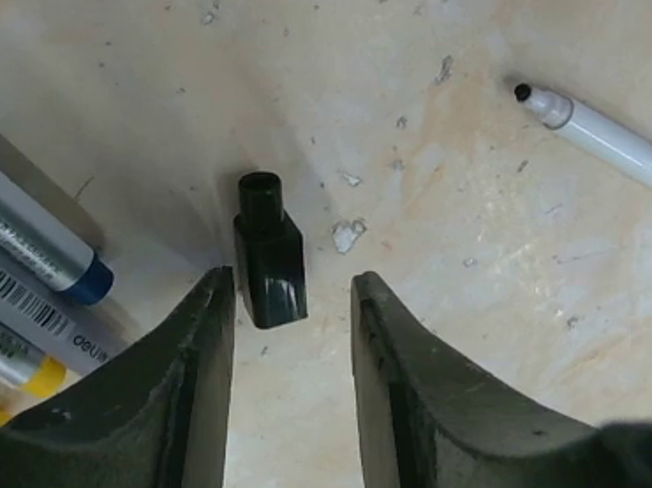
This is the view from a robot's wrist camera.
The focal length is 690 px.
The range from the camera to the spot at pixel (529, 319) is 20.6 cm.
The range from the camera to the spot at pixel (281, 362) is 17.6 cm.
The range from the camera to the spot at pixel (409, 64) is 14.5 cm.
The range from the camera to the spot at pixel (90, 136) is 12.7 cm.
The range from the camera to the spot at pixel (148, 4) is 11.8 cm.
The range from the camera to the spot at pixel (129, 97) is 12.6 cm.
